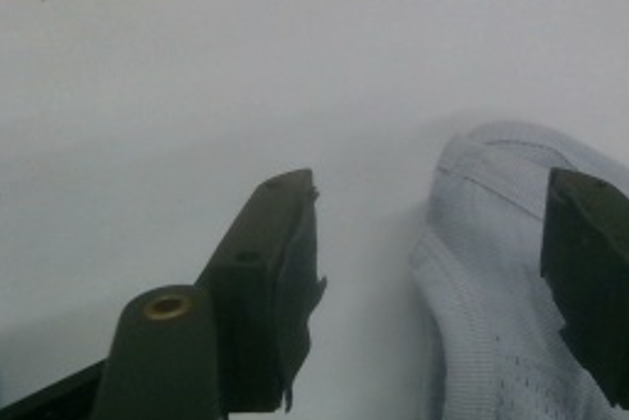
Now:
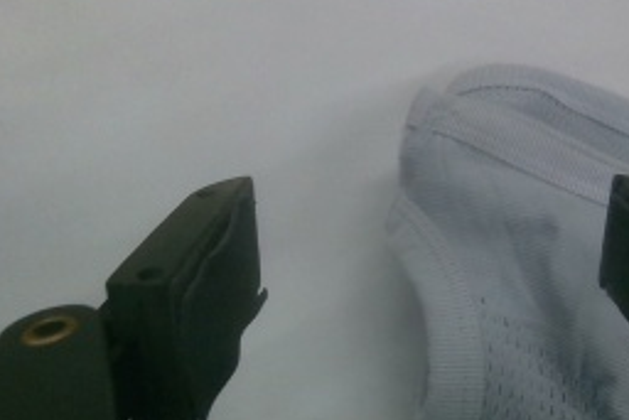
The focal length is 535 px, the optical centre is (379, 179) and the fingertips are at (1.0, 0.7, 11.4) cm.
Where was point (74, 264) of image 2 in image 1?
[106, 266]
